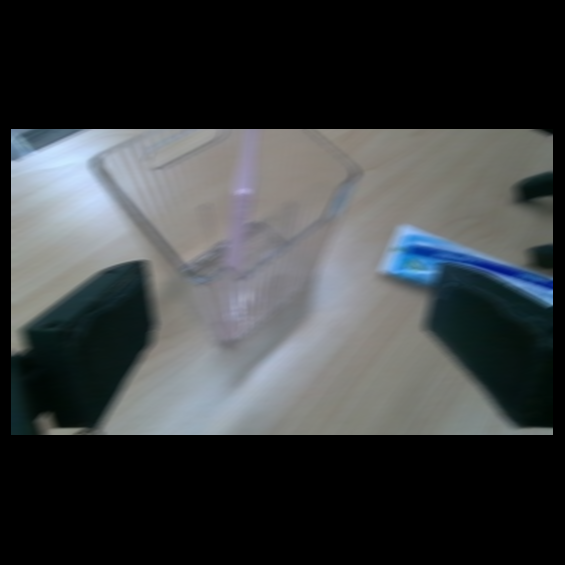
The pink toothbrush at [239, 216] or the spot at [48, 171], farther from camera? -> the spot at [48, 171]
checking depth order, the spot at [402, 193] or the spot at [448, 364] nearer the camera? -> the spot at [448, 364]
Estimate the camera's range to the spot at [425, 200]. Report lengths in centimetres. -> 31.1 centimetres
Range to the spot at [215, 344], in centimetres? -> 22.3 centimetres
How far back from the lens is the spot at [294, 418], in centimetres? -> 20.2 centimetres
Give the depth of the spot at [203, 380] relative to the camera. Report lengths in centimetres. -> 21.0 centimetres
